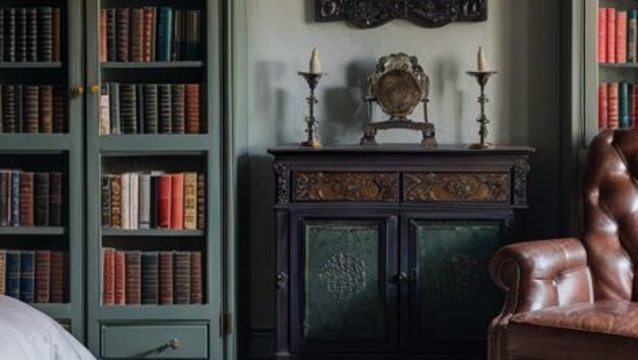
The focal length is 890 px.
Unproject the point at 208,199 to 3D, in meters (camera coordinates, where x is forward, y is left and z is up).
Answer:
(3.53, 0.42, -0.07)

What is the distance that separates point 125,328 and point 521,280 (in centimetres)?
161

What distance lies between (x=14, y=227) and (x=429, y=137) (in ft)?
5.41

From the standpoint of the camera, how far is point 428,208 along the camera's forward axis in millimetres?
3368

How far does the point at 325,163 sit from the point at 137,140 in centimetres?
73

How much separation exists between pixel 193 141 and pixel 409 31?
101 centimetres

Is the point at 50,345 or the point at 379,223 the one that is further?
the point at 379,223

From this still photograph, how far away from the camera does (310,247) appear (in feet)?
11.3

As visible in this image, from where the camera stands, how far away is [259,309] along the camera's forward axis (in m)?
3.93

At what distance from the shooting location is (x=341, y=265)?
343 cm

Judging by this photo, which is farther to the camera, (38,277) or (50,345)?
(38,277)

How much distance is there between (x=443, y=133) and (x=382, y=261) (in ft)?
2.25

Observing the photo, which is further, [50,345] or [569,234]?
[569,234]

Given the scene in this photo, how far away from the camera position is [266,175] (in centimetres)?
388

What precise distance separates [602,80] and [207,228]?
167cm

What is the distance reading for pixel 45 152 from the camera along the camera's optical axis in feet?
12.0

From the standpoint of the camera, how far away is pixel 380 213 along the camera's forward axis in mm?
3393

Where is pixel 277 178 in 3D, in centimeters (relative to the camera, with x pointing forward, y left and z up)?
(344, 15, 1)

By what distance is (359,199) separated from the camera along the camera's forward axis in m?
3.40

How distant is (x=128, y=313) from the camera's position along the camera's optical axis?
11.8ft

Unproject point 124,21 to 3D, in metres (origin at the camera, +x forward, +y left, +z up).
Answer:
(3.56, 0.75, 0.62)
